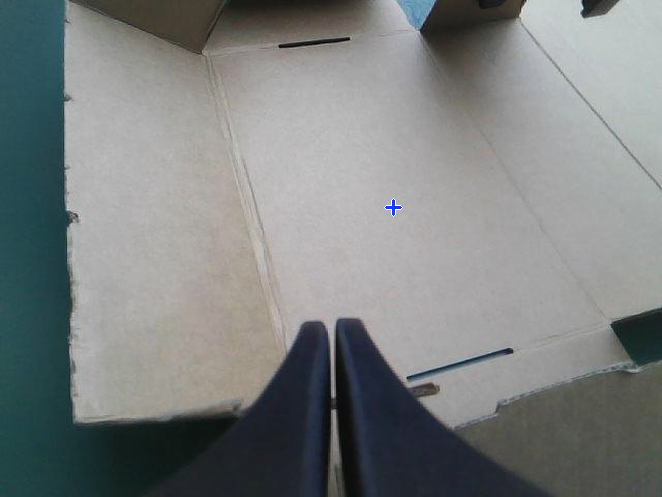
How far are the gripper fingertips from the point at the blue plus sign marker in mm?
211
